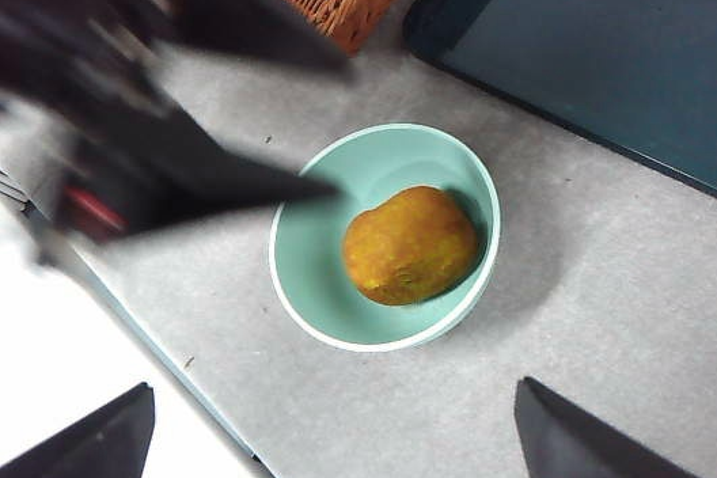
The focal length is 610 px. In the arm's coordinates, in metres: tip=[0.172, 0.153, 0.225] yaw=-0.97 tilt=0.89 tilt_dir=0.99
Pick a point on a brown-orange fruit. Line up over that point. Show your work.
Brown-orange fruit: at (410, 245)
Where the gripper would land: (515, 476)
Error right in the picture ≈ -0.030 m
Error up in the picture ≈ 0.105 m
Picture right, in the arm's axes = (cos(yaw), sin(yaw)) = (cos(-0.97), sin(-0.97)) = (0.565, -0.825)
Picture up, in the arm's axes = (-sin(yaw), cos(yaw)) = (0.825, 0.565)
Move = error right × picture right + error up × picture up = -0.030 × (0.565, -0.825) + 0.105 × (0.825, 0.565) = (0.070, 0.084) m
New position = tip + move = (0.172, 0.153) + (0.070, 0.084) = (0.242, 0.237) m
Length of the move = √(0.070² + 0.084²) = 0.109 m
Lined up to begin with (within 0.02 m)? 0.109 ≥ 0.02, so no
